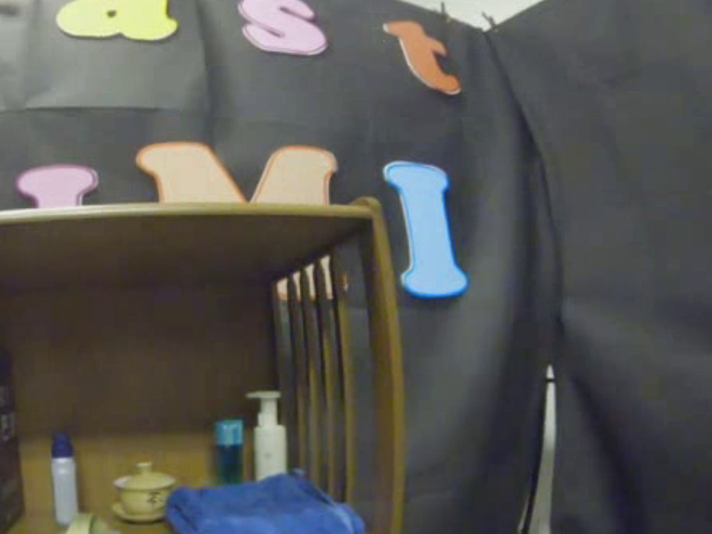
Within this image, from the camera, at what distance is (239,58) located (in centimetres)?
99.6

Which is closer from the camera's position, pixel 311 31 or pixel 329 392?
pixel 329 392

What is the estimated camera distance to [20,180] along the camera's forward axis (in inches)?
28.06

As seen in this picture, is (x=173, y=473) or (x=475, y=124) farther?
(x=475, y=124)

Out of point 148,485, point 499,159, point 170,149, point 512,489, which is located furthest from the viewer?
point 499,159

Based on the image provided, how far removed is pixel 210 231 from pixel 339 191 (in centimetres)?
52.3

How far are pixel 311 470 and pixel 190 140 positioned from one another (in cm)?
65.1

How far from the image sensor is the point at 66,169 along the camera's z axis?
0.755 m

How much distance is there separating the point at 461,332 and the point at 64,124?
2.767 feet

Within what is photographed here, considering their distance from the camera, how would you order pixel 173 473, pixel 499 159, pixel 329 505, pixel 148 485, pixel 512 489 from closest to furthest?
pixel 329 505 → pixel 148 485 → pixel 173 473 → pixel 512 489 → pixel 499 159

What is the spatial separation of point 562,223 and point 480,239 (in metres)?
0.271

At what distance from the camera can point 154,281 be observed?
0.687m

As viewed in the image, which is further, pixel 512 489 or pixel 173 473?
pixel 512 489

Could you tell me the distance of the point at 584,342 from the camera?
1.113 meters

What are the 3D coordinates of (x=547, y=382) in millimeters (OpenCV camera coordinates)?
(476, 269, 1175)

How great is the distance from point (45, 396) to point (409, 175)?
83.8cm

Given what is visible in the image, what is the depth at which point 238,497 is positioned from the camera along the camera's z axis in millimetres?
502

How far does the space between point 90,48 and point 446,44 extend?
3.120 ft

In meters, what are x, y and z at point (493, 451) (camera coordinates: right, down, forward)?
(0.317, 0.407, 1.030)

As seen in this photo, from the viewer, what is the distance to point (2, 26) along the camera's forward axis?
0.780m

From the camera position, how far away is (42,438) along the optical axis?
1.920 ft

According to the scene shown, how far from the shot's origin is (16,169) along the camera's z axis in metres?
0.715

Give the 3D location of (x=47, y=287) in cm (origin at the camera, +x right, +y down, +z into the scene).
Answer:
(-41.1, 2.0, 62.2)
